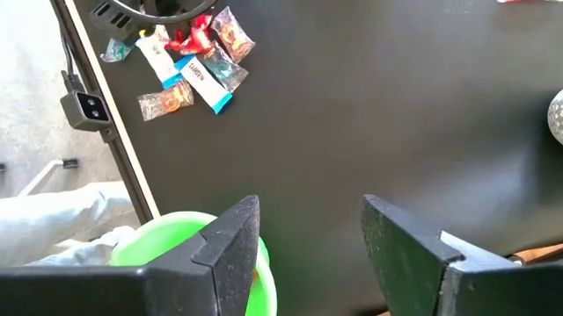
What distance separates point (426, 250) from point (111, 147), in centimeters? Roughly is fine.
roughly 46 centimeters
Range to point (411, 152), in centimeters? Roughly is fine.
roughly 37 centimeters
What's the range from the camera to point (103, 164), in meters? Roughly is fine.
roughly 1.29 meters
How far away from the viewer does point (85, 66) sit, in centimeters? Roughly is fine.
roughly 43 centimeters
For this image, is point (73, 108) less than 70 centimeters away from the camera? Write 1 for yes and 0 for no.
1
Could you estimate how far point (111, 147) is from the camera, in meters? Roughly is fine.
roughly 0.42 meters
